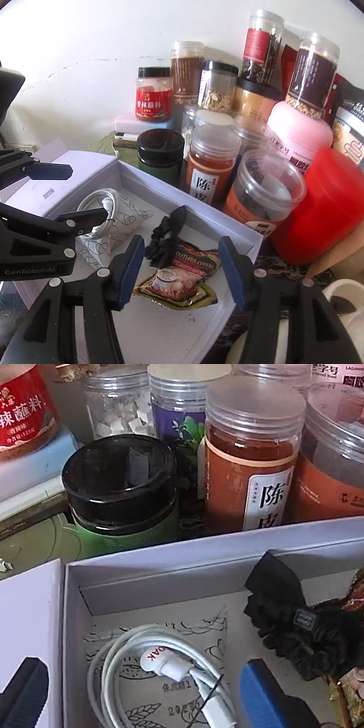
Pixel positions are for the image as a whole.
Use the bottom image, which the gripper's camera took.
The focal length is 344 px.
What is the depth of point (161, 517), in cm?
21.0
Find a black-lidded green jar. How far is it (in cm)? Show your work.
Position in the image: (122, 499)
Edge pixels: (68, 502), (175, 483)
Apparent size = √((175 − 68)² + (502 − 483)²) = 109 px
Physical size ≈ 6.5 cm
Depth = focal length × physical size / apparent size = 344 × 6.5 / 109 = 20.5 cm
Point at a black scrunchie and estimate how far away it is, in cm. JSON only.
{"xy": [307, 633], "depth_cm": 16.5}
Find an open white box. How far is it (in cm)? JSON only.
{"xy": [285, 538], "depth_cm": 19.4}
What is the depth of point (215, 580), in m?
0.21
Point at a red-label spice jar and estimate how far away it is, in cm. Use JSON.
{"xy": [5, 392], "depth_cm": 20.6}
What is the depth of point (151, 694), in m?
0.15
